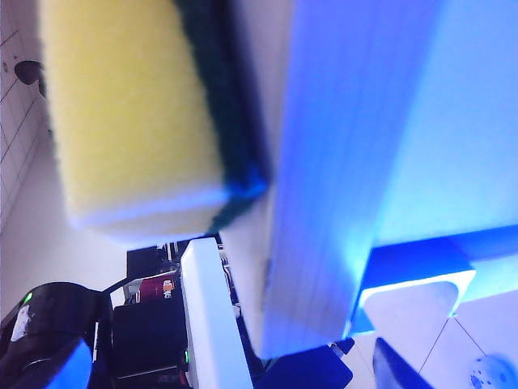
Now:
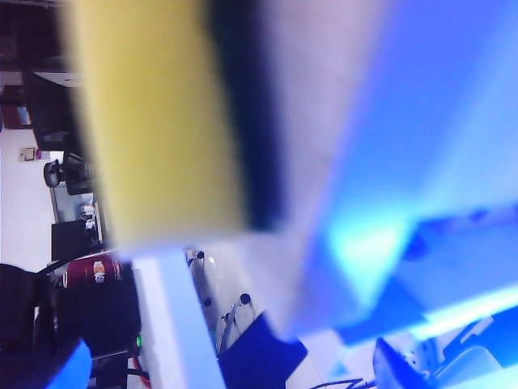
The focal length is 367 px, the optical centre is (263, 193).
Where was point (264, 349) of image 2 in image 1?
[306, 371]
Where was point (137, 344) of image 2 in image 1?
[186, 361]
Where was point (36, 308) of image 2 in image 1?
[97, 323]
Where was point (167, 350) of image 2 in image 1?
[206, 366]
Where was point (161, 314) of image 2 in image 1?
[201, 331]
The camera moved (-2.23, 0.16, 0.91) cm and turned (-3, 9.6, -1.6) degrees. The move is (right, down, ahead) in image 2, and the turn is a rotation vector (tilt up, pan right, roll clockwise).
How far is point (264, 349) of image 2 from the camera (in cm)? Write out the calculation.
Same point in image 1: (306, 371)
Lens distortion: small
Without the rotation = (306, 371) rotated by (3, -9.6, 1.6) degrees = (239, 347)
Parallax in x = 239 - 264 = -25 px
Pixels from centre = 239 - 263 = -24 px
Depth = (focal length * move right - pixels from centre * move ahead) / parallax = (367 * (-2.23) - (-24) * 0.91) / (-25) = (-818.41 - (-21.84)) / (-25) = -796.57 / (-25) = 31.9 cm
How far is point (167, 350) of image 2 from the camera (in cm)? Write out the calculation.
Same point in image 1: (206, 366)
Lens distortion: small
Without the rotation = (206, 366) rotated by (3, -9.6, 1.6) degrees = (138, 347)
Parallax in x = 138 - 167 = -29 px
Pixels from centre = 138 - 263 = -125 px
Depth = (focal length * move right - pixels from centre * move ahead) / parallax = (367 * (-2.23) - (-125) * 0.91) / (-29) = (-818.41 - (-113.75)) / (-29) = -704.66 / (-29) = 24.3 cm
